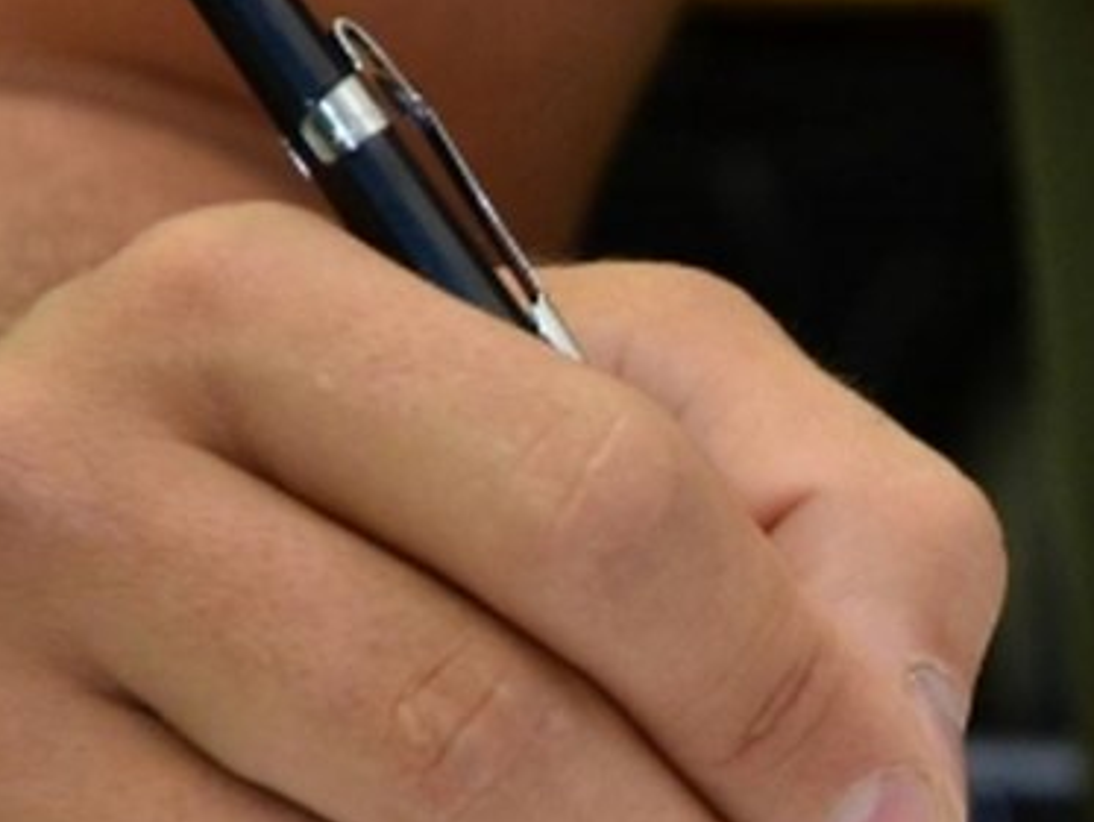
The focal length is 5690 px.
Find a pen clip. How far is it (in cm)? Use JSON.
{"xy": [464, 177], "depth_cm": 48.1}
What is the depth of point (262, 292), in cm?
44.1
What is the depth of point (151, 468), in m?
0.442
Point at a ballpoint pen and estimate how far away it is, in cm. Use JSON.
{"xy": [479, 268], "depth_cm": 47.1}
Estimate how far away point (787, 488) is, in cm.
46.8
